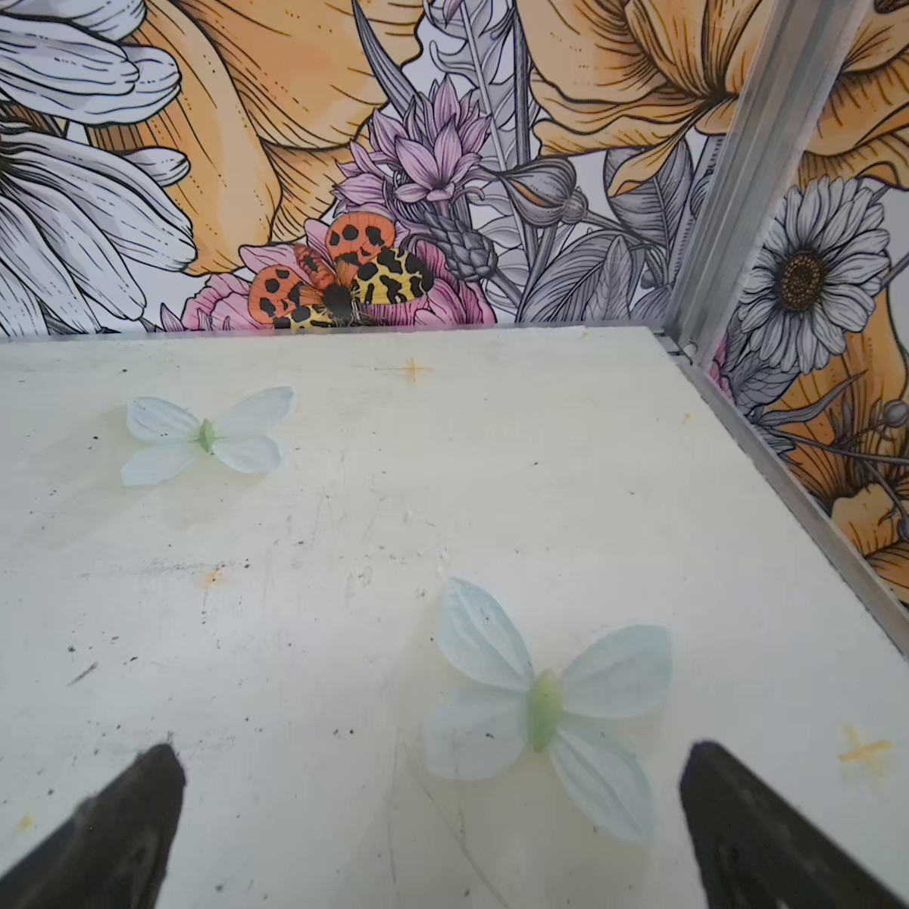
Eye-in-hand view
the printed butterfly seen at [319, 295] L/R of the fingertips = left
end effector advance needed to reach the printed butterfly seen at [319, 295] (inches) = 15.0
